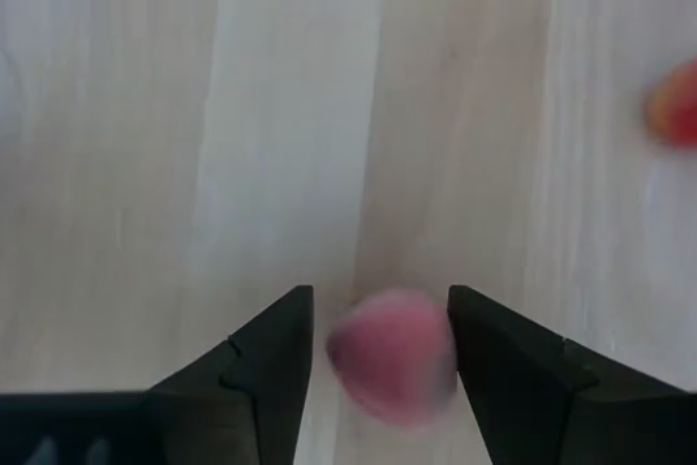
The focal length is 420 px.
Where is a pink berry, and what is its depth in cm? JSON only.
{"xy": [391, 369], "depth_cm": 10.0}
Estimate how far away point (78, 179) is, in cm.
12.0
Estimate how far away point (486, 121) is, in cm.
12.1
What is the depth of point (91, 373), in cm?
11.9
